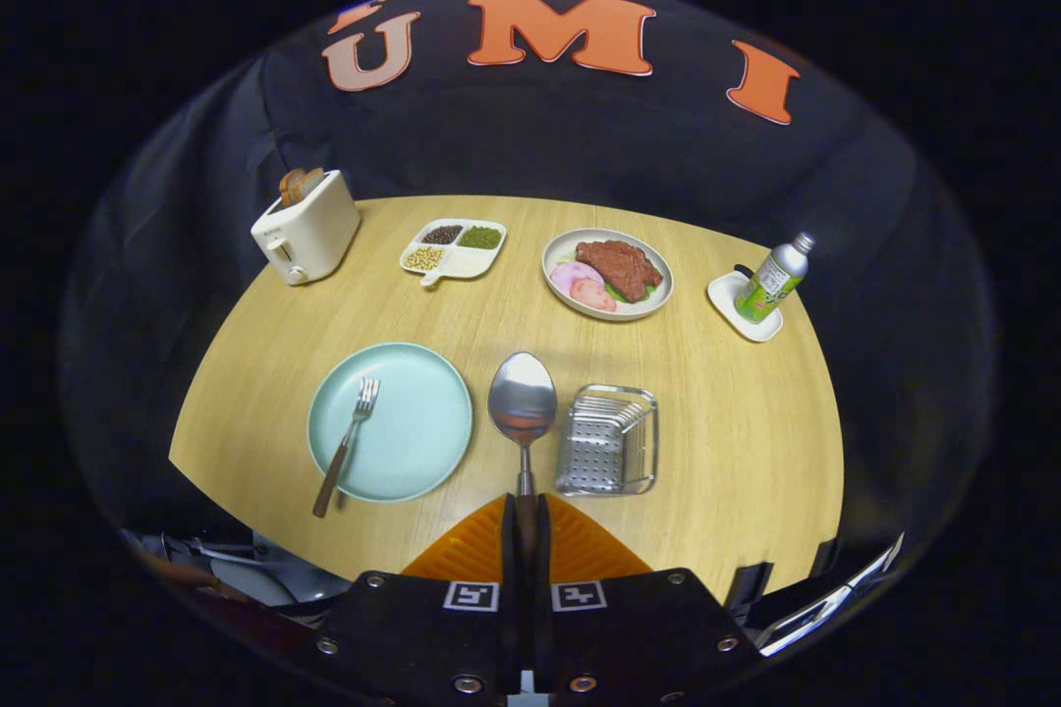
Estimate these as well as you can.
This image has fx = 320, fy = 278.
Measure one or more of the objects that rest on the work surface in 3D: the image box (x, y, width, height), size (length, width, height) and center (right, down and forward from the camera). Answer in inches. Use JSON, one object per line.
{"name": "metal grater", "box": [556, 384, 102, 112], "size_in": [4.2, 3.5, 2.6], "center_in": [2.9, 3.9, 11.4]}
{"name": "white plate with meat", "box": [542, 228, 132, 93], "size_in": [7.7, 6.9, 1.5], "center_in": [4.3, -5.8, 17.9]}

